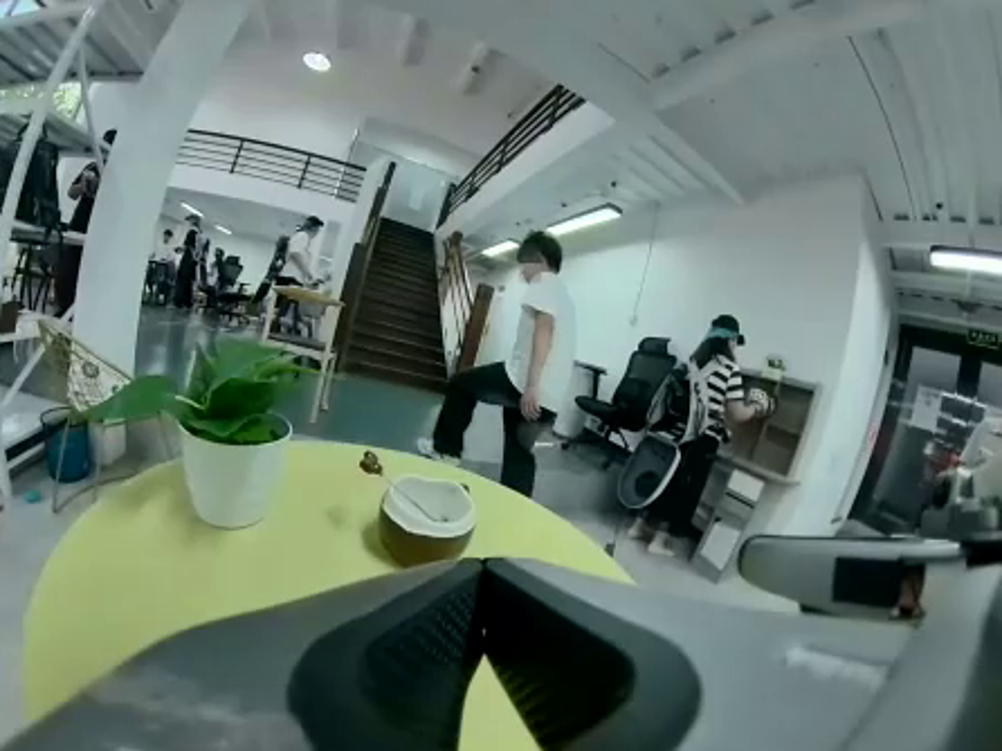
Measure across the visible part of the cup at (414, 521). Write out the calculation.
Physical span ≈ 9.2 cm
Edge pixels: (378, 521), (475, 521)
Apparent span = 475 - 378 = 97 px
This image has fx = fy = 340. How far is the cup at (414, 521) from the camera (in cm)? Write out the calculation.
Depth = focal length · physical span / apparent span = 340 · 9.2 / 97 = 32.2 cm
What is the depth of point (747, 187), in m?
1.929
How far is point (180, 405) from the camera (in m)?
0.235
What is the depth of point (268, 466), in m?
0.273
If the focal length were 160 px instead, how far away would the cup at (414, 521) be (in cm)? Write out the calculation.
Depth = focal length · physical span / apparent span = 160 · 9.2 / 97 = 15.2 cm
